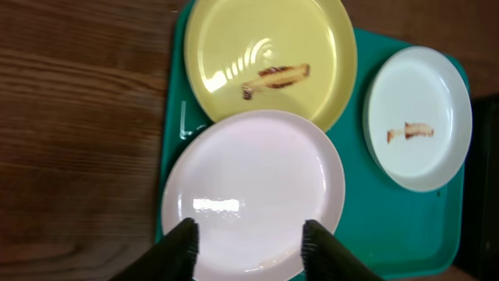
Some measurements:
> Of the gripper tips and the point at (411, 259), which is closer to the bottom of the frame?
the point at (411, 259)
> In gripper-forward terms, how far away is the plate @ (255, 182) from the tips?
14.6 centimetres
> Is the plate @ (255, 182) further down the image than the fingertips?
no
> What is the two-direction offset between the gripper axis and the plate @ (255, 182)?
0.5 centimetres to the right, 8.1 centimetres down
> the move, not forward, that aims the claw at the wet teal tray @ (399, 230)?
20.2 centimetres to the right, 18.7 centimetres down
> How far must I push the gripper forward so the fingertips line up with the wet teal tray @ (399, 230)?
18.2 centimetres
